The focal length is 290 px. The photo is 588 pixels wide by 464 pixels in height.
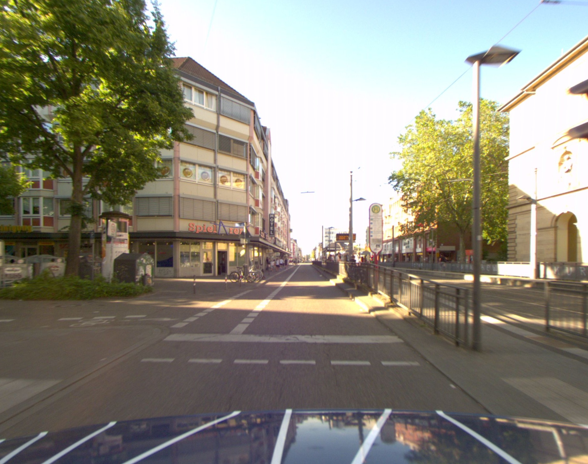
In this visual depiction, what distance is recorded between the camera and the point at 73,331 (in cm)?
646

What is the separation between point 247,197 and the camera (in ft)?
91.8

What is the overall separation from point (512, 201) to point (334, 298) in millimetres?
25303

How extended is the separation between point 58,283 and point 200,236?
12264 mm

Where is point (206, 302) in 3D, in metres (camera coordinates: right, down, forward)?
(-3.35, 2.71, 10.93)

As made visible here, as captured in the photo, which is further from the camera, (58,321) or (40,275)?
(40,275)

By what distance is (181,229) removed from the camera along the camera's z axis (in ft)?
76.8

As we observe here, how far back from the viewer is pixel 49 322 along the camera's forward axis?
23.9 feet

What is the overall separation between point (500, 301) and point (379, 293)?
4.40 meters

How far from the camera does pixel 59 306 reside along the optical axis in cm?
1001

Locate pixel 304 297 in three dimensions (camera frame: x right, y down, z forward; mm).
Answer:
(415, 2551, 11209)

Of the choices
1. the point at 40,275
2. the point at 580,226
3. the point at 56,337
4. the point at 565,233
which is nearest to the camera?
the point at 56,337

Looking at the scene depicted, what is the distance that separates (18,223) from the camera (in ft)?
78.2

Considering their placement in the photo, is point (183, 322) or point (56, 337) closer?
point (56, 337)

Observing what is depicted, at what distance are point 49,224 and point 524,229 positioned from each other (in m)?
39.9

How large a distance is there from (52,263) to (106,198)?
4.12 metres

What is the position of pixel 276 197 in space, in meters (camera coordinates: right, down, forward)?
(-3.15, -5.85, 51.69)

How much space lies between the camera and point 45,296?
10.5m

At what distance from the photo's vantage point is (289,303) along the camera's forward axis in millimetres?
9693

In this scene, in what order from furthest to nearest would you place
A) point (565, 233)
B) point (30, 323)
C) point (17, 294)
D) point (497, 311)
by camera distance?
1. point (565, 233)
2. point (17, 294)
3. point (497, 311)
4. point (30, 323)

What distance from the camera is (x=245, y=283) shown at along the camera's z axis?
1926cm

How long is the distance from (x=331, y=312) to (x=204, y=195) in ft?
64.0
